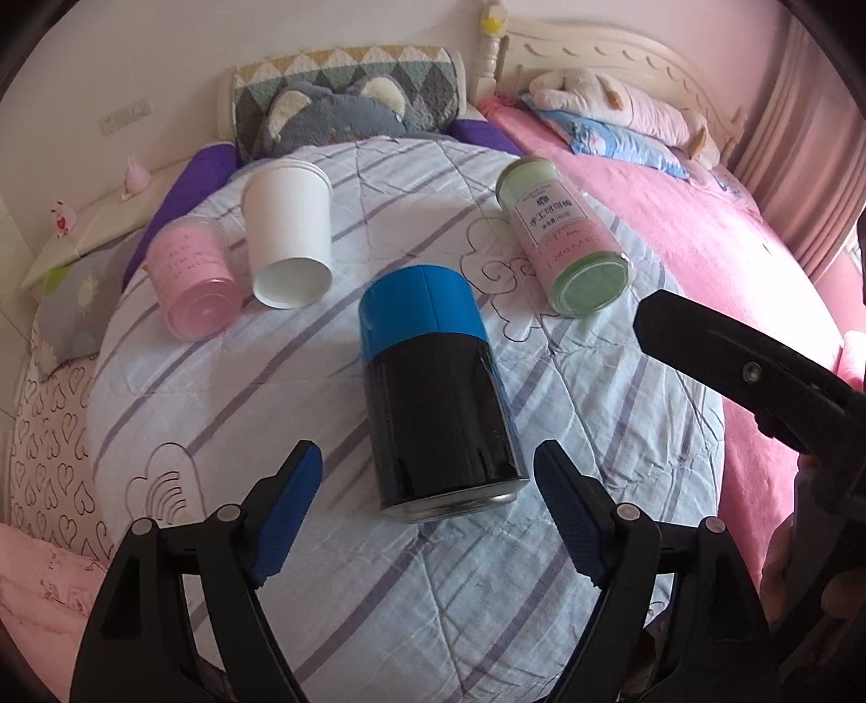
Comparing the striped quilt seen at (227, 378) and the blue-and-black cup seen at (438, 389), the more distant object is the striped quilt.
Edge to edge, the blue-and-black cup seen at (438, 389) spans 2.3 in.
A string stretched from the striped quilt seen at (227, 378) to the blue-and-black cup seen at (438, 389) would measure 5.3 in.
